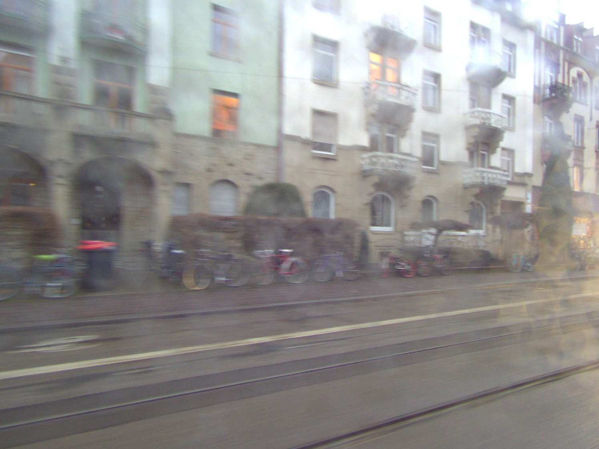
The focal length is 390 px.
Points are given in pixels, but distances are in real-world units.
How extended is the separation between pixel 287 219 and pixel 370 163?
8.85m

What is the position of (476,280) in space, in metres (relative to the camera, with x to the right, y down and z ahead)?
(5.75, 1.74, 12.60)

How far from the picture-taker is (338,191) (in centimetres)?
2006

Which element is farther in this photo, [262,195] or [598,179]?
[598,179]

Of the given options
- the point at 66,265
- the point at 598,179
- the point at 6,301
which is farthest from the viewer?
the point at 598,179

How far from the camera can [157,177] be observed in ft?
45.2

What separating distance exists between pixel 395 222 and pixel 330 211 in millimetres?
3899

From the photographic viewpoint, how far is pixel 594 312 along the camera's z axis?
7.86 m

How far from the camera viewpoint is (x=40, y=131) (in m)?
12.2

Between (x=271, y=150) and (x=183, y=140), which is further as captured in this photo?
(x=271, y=150)

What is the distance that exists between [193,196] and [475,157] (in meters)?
17.8

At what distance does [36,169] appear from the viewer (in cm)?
1340

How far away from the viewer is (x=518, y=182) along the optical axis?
27000 millimetres

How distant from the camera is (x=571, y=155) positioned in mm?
30862

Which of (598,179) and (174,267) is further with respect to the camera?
(598,179)

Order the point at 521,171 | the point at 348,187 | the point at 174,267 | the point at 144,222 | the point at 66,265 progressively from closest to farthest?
1. the point at 66,265
2. the point at 174,267
3. the point at 144,222
4. the point at 348,187
5. the point at 521,171

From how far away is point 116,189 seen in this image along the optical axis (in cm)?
1614

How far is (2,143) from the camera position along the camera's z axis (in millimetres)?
11705

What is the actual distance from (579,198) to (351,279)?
28771 millimetres

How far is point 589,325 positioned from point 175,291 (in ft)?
29.0

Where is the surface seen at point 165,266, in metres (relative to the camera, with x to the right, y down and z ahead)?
(-3.68, 1.11, 10.94)

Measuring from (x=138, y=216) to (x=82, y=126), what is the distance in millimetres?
3560

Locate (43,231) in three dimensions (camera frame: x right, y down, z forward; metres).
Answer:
(-5.66, 0.15, 8.87)
